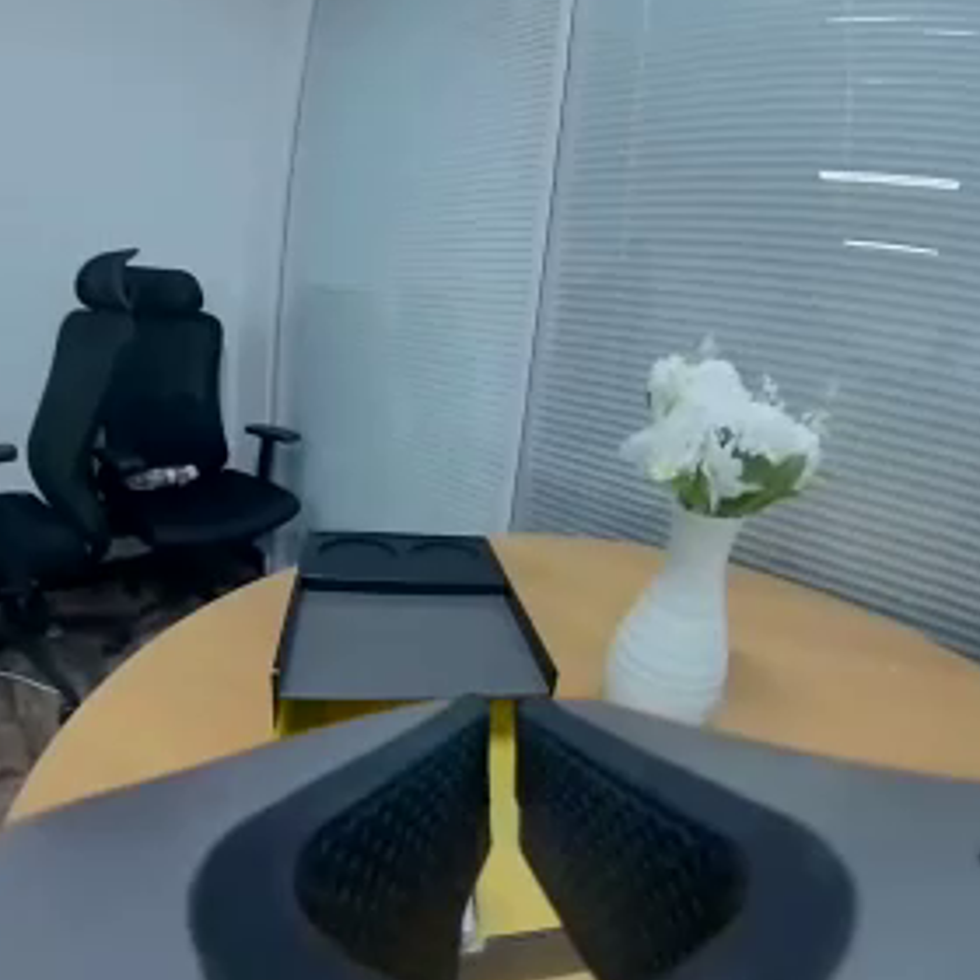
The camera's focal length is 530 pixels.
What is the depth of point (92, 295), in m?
1.244
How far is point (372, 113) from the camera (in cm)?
133.6
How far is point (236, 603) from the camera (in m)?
0.525
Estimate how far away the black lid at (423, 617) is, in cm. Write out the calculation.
Real size ≈ 21.0 cm
Edges: (285, 617), (526, 617)
Size in pixels = 526 - 285 = 241 px
Depth = focal length × real size / size in pixels = 530 × 21.0 / 241 = 46.2 cm
